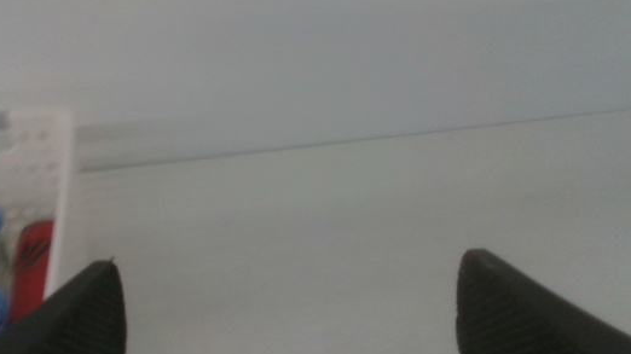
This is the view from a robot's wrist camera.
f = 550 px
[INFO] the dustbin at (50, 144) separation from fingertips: 0.402 meters.
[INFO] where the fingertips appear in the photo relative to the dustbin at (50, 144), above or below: Below.
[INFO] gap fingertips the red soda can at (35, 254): 0.405 meters.
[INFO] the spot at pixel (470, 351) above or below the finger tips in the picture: Below.
